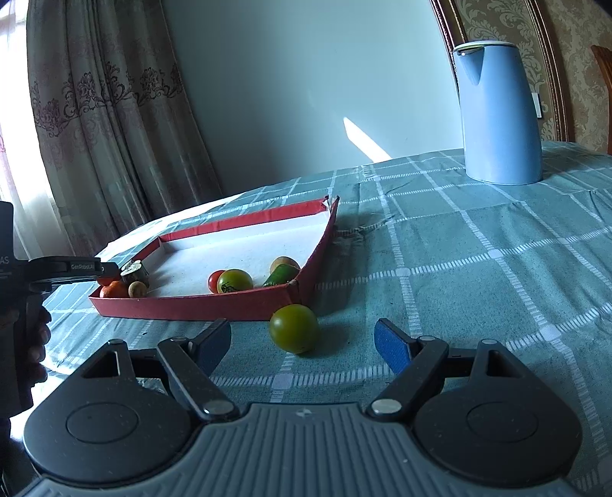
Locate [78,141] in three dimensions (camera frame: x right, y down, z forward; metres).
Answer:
(-0.868, -0.437, 0.788)

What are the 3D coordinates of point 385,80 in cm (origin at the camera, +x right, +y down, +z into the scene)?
(31.1, -65.4, 90.1)

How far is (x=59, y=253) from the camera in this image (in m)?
0.782

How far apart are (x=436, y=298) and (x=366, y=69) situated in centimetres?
103.2

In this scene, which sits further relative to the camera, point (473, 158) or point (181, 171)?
point (181, 171)

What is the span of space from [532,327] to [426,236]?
0.159 metres

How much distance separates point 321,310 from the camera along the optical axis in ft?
0.752

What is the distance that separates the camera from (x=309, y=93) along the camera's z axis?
1050mm

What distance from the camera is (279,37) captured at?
95.9cm

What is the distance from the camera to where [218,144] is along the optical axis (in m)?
1.344

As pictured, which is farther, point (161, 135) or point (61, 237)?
point (161, 135)

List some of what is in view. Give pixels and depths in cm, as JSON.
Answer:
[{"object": "blue kettle", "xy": [501, 114], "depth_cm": 30.9}, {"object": "tray", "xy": [191, 305], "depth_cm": 24.5}, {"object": "table", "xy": [478, 267], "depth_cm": 21.1}, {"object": "green tomato", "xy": [293, 328], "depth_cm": 18.3}]

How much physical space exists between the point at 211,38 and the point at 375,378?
1.523 metres

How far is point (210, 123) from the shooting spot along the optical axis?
129.5cm

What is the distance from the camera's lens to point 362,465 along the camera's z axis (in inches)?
1.57

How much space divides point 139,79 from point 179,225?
1011mm

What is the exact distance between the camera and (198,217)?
61.1cm

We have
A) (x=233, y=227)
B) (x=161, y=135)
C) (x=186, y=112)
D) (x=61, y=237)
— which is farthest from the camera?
(x=186, y=112)
